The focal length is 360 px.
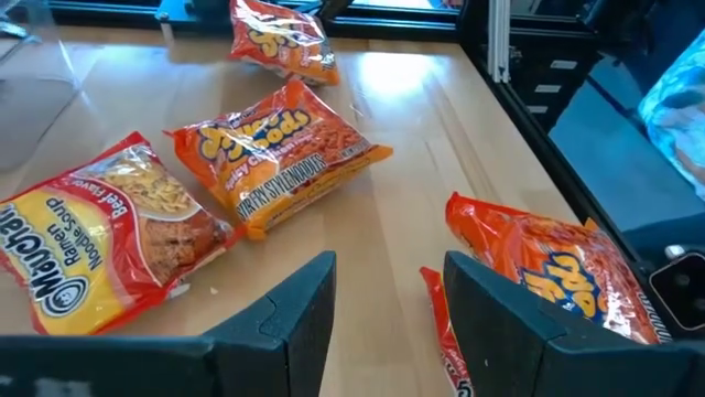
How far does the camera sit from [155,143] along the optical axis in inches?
12.75

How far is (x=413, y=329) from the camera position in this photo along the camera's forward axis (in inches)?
9.50

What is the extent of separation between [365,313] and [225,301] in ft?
0.310

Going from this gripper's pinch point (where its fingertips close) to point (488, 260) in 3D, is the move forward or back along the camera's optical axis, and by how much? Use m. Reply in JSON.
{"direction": "forward", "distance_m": 0.079}

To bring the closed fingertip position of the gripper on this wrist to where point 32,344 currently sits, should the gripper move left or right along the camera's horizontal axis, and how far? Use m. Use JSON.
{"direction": "left", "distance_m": 0.043}

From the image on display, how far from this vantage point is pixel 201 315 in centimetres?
22.9

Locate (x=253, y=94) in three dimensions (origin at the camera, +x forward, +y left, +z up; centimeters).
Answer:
(39.1, 11.2, 11.9)

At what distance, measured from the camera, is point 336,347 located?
0.227 metres

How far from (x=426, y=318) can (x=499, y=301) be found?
18.6 centimetres

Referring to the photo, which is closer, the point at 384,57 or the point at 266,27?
the point at 266,27

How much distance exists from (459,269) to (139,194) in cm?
22.6

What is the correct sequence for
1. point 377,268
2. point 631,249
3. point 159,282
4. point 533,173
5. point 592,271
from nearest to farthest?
1. point 592,271
2. point 159,282
3. point 377,268
4. point 631,249
5. point 533,173

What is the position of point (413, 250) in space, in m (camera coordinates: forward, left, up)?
(0.283, -0.046, -0.038)

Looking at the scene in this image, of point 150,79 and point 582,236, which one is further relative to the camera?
point 150,79

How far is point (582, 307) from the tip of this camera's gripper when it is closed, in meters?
0.128

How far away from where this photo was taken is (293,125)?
0.288 metres

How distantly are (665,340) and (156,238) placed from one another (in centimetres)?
28.8

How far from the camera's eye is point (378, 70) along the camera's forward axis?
45.9cm

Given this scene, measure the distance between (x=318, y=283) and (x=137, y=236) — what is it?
188 millimetres

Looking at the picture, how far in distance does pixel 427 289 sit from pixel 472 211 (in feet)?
0.212

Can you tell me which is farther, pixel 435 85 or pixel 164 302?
pixel 435 85

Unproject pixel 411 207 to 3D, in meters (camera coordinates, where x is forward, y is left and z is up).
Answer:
(0.312, -0.049, -0.005)

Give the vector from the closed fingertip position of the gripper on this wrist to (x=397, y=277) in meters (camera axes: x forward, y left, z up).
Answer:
(0.156, -0.021, -0.037)

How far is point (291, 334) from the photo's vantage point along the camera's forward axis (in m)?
0.060

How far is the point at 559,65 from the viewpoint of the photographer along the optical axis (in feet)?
1.901

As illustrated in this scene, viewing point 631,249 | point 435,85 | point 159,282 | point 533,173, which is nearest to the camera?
point 159,282

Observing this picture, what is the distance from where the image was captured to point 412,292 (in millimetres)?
259
